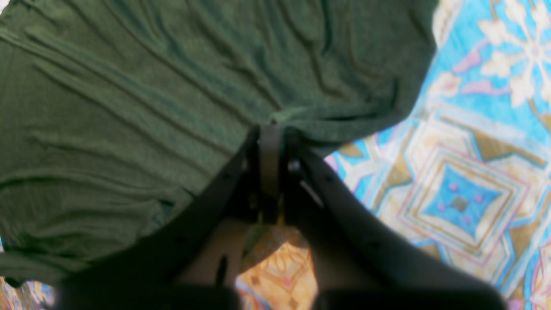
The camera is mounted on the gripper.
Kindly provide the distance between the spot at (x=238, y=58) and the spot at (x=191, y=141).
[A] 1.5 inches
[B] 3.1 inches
[B] 3.1 inches
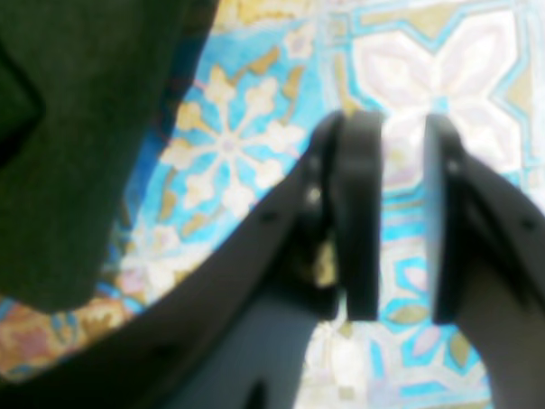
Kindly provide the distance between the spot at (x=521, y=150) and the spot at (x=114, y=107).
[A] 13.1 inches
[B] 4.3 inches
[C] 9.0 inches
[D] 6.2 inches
[D] 6.2 inches
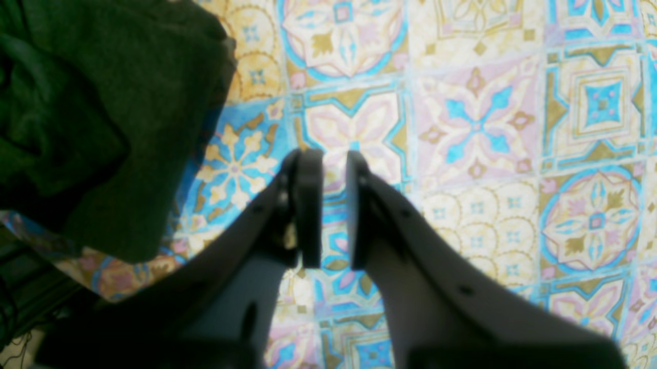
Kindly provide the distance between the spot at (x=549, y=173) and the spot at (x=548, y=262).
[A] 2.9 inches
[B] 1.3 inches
[A] 2.9 inches
